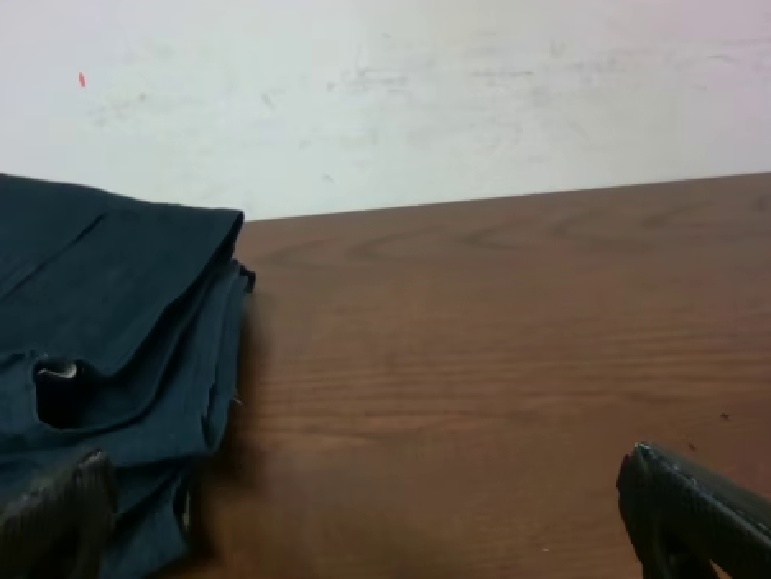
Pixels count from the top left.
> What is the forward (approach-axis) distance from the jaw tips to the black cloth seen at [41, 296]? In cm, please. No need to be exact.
17 cm
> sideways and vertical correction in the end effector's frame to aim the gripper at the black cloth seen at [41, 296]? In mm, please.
left: 171 mm, down: 56 mm
